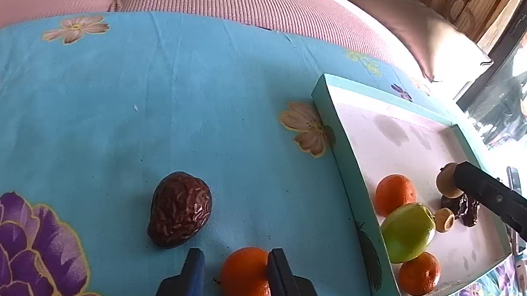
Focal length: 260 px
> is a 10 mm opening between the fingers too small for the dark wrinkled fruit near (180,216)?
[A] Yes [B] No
[A] Yes
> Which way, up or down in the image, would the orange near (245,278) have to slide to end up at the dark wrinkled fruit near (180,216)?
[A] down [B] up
[B] up
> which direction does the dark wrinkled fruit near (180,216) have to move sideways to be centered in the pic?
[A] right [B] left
[A] right
